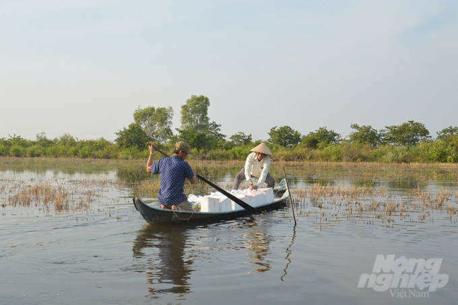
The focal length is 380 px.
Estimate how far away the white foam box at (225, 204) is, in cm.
761.3
